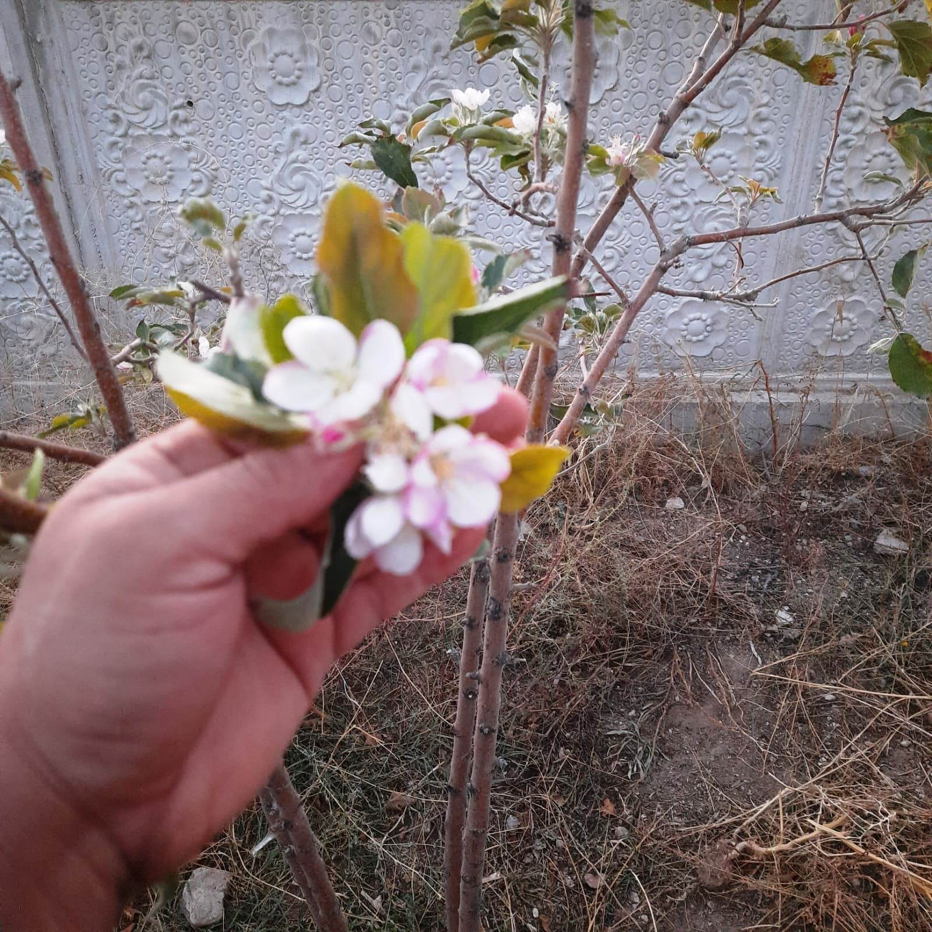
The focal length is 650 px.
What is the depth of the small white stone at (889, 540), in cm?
158.4
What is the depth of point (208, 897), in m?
0.994
